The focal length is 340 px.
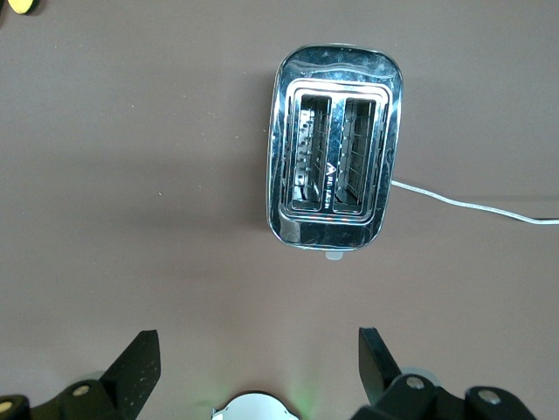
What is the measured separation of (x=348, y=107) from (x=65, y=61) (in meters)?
0.46

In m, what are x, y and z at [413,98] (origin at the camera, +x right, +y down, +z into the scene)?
(0.220, -0.188, 0.560)

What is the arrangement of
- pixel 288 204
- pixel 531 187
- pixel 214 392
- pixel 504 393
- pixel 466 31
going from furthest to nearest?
1. pixel 214 392
2. pixel 531 187
3. pixel 466 31
4. pixel 288 204
5. pixel 504 393

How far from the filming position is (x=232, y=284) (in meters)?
0.65

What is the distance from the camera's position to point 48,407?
0.10 meters

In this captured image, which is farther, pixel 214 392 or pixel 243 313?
pixel 214 392

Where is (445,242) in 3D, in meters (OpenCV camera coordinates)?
(0.305, 0.058, 0.624)

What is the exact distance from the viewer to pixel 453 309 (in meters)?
0.66

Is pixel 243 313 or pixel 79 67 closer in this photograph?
pixel 79 67

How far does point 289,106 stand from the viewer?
15.59 inches

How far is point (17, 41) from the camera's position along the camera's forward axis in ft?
1.77

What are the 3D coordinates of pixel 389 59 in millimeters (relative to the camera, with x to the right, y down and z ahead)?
(123, -172, 379)

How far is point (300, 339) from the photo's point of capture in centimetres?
68.0

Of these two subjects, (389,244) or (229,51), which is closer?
(229,51)

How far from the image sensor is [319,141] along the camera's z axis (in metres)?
0.45

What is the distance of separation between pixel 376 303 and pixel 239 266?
0.904 feet

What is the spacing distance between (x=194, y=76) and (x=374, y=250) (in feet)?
1.44

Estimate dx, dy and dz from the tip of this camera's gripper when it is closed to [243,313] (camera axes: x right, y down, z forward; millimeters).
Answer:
(-65, 141, 502)

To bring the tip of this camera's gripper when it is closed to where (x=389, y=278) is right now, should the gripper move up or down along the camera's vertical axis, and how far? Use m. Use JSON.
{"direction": "down", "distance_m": 0.069}

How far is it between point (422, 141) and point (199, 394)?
67.2cm

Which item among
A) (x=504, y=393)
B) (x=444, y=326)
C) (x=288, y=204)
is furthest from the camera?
(x=444, y=326)

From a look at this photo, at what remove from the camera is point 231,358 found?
69.2 cm

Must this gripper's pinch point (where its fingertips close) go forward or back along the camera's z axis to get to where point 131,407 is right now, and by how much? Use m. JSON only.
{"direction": "back", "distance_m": 0.041}

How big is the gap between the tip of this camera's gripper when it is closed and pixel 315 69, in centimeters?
31.3

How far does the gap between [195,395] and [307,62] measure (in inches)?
27.05

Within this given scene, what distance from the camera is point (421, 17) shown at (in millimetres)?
529

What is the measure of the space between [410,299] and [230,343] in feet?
1.21
